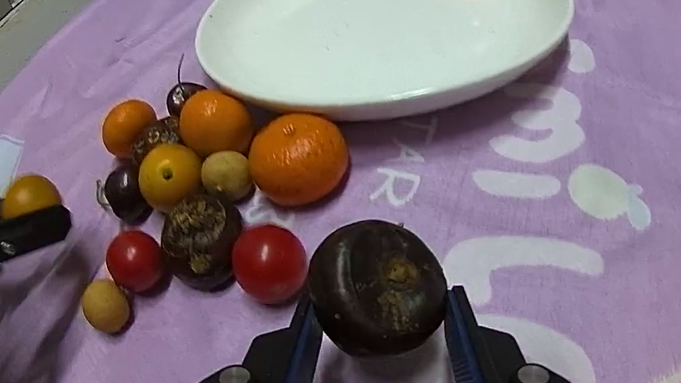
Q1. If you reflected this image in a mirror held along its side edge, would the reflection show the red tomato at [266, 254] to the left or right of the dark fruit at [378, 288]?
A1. right

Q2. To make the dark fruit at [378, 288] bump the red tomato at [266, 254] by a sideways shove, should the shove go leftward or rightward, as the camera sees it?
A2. leftward

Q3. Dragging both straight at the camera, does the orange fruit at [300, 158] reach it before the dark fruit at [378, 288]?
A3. no

